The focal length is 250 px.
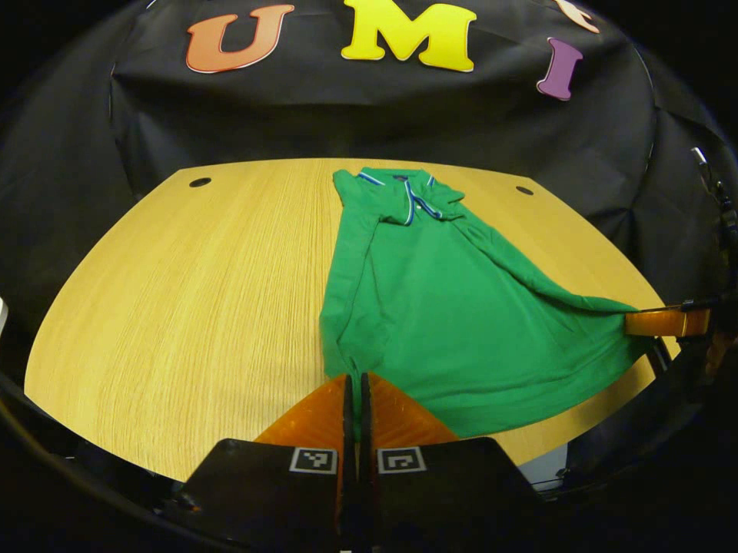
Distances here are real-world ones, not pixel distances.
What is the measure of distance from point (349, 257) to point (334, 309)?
68 mm

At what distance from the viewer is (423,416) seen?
8.8 centimetres

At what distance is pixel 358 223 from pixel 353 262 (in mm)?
73

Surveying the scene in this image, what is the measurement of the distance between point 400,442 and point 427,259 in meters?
0.203

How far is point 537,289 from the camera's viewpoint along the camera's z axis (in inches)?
8.73

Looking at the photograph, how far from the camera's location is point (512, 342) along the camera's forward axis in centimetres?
18.2

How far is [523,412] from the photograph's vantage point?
13.2cm

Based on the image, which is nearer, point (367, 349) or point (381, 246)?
point (367, 349)

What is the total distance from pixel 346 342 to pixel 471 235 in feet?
0.700

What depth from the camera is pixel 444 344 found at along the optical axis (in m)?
0.178

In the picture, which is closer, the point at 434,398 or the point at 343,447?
the point at 343,447

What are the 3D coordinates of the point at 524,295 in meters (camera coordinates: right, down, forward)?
(0.164, 0.022, 0.221)

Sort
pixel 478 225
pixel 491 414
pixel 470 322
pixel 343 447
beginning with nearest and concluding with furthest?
pixel 343 447
pixel 491 414
pixel 470 322
pixel 478 225

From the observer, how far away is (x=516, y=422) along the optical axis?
127 millimetres

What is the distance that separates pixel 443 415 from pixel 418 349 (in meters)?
0.060

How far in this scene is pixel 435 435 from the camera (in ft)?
0.243

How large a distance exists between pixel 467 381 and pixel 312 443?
0.128 m

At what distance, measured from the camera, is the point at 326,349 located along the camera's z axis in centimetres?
17.4

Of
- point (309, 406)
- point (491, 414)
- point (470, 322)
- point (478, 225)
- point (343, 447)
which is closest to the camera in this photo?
point (343, 447)

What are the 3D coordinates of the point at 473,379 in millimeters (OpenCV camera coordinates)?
(78, 85, 156)

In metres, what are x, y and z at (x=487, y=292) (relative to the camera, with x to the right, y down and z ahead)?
(0.117, 0.017, 0.221)

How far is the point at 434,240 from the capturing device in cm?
27.4

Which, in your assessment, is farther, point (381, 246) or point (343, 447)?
point (381, 246)
